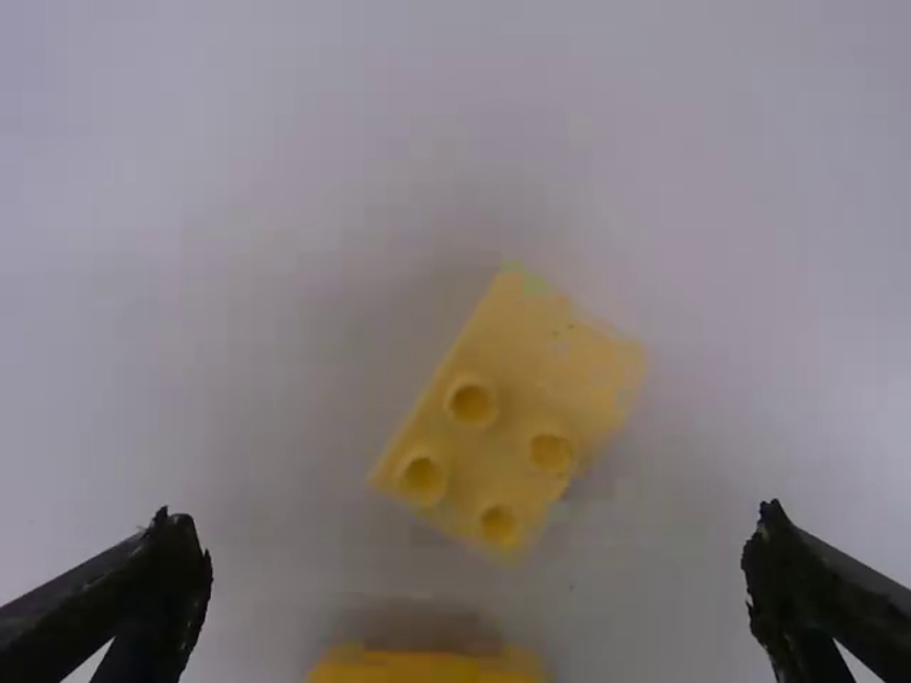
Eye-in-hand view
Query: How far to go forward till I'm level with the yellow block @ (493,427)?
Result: About 1.3 cm along the axis.
